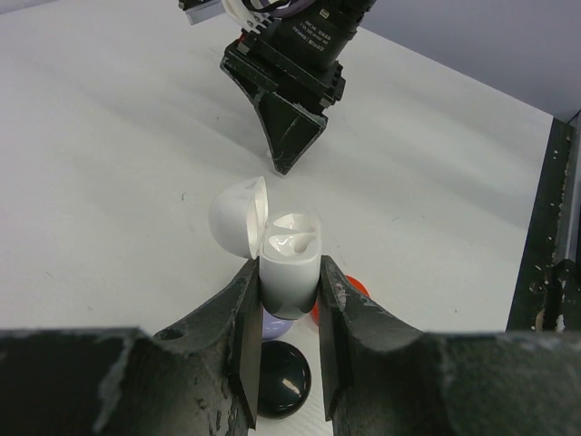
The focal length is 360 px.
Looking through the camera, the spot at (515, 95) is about 64.1 cm away.
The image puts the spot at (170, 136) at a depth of 37.8 cm.
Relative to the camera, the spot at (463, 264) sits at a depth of 34.2 cm.
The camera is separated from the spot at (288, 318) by 12.1 cm.
